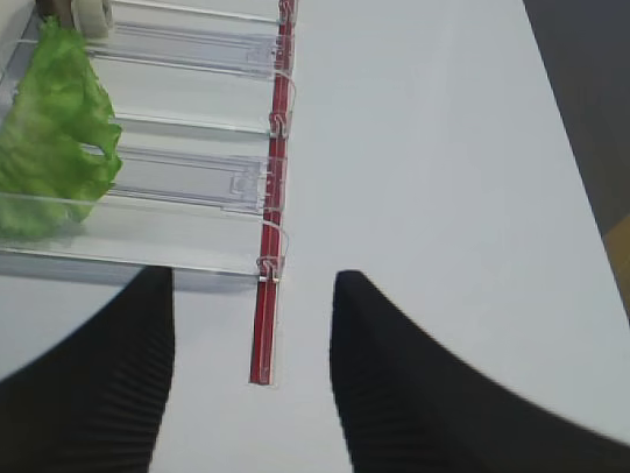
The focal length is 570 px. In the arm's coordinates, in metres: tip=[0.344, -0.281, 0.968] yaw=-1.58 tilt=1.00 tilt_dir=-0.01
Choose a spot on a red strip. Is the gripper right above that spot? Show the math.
Red strip: pixel (263, 340)
Going straight down, the gripper lands at: (253, 454)
Gap right in the image: about 0.006 m
Gap up in the image: about 0.053 m
Image right, in the arm's axes = (cos(yaw), sin(yaw)) = (cos(-1.58), sin(-1.58)) = (-0.009, -1.000)
Image up, in the arm's axes = (-sin(yaw), cos(yaw)) = (1.000, -0.009)
Move = gap right * image right + gap up * image up = 0.006 * (-0.009, -1.000) + 0.053 * (1.000, -0.009) = (0.053, -0.006) m
Goal = tip + move = (0.344, -0.281) + (0.053, -0.006) = (0.397, -0.287) m
Distance to move = sqrt(0.053^2 + (-0.006)^2) = 0.053 m
Lined up (within 0.02 m)? 0.053 >= 0.02, so no
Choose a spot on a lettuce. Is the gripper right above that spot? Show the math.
Lettuce: pixel (41, 156)
Going straight down, the gripper lands at: (253, 454)
Gap right in the image: about -0.110 m
Gap up in the image: about 0.128 m
Image right, in the arm's axes = (cos(yaw), sin(yaw)) = (cos(-1.58), sin(-1.58)) = (-0.009, -1.000)
Image up, in the arm's axes = (-sin(yaw), cos(yaw)) = (1.000, -0.009)
Move = gap right * image right + gap up * image up = -0.110 * (-0.009, -1.000) + 0.128 * (1.000, -0.009) = (0.129, 0.109) m
Goal = tip + move = (0.344, -0.281) + (0.129, 0.109) = (0.473, -0.172) m
Distance to move = sqrt(0.129^2 + 0.109^2) = 0.169 m
Lined up (within 0.02 m)? 0.169 >= 0.02, so no
